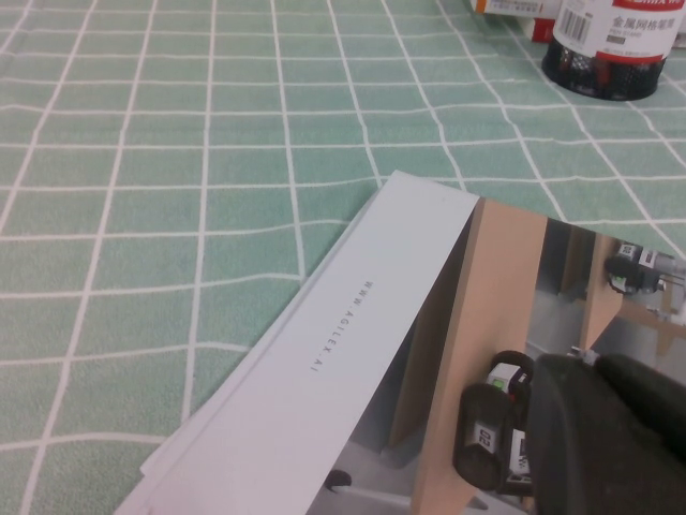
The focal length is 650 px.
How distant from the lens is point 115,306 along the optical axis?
29.0cm

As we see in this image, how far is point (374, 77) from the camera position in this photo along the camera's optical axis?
480mm

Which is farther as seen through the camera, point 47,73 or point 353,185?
point 47,73

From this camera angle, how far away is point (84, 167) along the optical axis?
1.215ft

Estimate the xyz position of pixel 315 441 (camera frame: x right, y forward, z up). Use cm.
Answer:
(-0.8, 23.8, -6.4)

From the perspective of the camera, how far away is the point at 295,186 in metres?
0.367

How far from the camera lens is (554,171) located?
0.395 m

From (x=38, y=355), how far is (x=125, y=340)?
34 mm

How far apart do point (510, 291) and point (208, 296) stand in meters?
0.138

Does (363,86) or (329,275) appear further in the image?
(363,86)

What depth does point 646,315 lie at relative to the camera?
289 millimetres

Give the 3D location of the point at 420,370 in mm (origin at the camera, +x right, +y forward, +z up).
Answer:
(35, 267, -43)

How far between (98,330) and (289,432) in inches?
3.89

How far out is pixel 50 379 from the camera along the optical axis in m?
0.259

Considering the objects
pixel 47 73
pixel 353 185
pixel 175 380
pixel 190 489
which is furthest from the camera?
pixel 47 73

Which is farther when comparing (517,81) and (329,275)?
(517,81)

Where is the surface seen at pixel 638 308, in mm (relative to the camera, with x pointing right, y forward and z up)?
(135, 292, -19)

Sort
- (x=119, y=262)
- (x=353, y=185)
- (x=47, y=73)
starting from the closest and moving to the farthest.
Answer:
1. (x=119, y=262)
2. (x=353, y=185)
3. (x=47, y=73)

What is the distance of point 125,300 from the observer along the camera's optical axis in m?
0.294

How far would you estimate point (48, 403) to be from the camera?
0.250 m

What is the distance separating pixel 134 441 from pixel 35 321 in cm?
8.0

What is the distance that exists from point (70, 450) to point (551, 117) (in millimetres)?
361

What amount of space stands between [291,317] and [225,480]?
0.081 m
